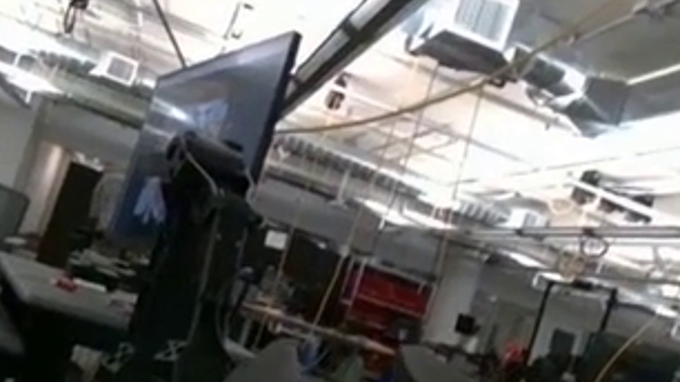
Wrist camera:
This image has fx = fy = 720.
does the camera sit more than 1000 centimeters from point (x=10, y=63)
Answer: No
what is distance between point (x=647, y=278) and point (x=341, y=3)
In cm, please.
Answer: Straight line: 330.3 centimeters.
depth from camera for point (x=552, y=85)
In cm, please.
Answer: 469.7 centimeters, roughly.
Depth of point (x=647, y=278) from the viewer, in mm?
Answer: About 5719 millimeters.
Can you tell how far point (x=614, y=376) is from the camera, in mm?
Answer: It's 5305 millimeters away.
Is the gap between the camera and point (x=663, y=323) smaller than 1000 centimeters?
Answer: Yes
